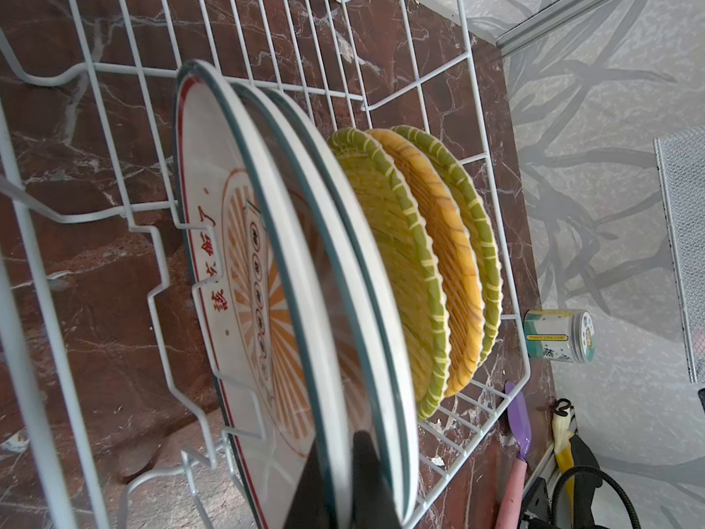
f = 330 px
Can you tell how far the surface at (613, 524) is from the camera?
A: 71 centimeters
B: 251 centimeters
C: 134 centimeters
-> A
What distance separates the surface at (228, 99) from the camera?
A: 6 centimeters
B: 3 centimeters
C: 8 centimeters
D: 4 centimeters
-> C
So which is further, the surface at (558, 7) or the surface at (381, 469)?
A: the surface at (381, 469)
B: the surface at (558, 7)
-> B
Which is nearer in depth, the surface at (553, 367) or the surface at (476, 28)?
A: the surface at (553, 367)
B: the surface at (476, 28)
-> B
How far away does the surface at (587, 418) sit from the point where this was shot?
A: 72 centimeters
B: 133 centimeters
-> A
